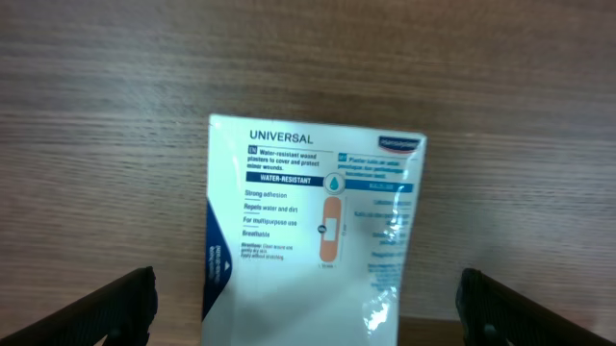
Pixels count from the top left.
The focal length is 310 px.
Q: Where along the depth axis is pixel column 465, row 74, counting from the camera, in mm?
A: 162 mm.
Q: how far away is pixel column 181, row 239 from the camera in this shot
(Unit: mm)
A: 154 mm.
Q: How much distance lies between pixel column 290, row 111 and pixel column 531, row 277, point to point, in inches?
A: 6.5 in.
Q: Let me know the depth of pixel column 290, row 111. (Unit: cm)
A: 15.4 cm.
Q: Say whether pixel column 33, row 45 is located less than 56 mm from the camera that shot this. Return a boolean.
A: False
